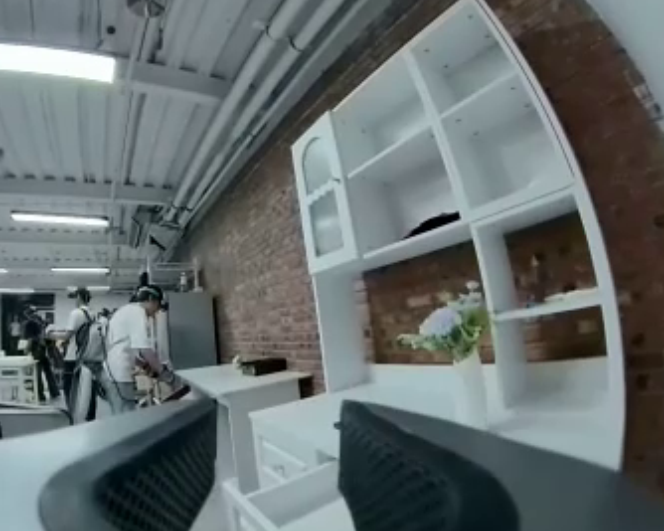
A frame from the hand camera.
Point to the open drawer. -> (295, 528)
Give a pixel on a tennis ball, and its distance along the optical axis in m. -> I don't see the tennis ball anywhere in the frame.
